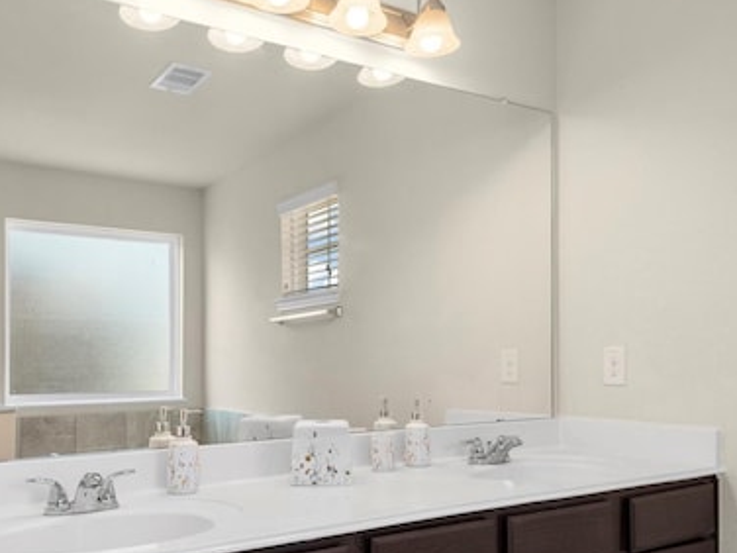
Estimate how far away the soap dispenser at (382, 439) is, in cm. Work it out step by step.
Opposite edges: (384, 398), (384, 471)
Actual size ≈ 21.0 cm
Size in pixels = 471 − 398 = 73 px
Focal length ≈ 720 px
Depth = focal length × actual size ÷ size in pixels = 720 × 21.0 ÷ 73 = 207.1 cm
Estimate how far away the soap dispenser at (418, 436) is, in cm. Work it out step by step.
Opposite edges: (417, 398), (417, 466)
Actual size ≈ 20.3 cm
Size in pixels = 466 − 398 = 68 px
Depth = focal length × actual size ÷ size in pixels = 720 × 20.3 ÷ 68 = 214.9 cm
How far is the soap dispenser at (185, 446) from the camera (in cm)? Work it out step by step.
Opposite edges: (183, 408), (182, 495)
Actual size ≈ 20.7 cm
Size in pixels = √((183 − 182)² + (495 − 408)²) = 87 px
Depth = focal length × actual size ÷ size in pixels = 720 × 20.7 ÷ 87 = 171.3 cm
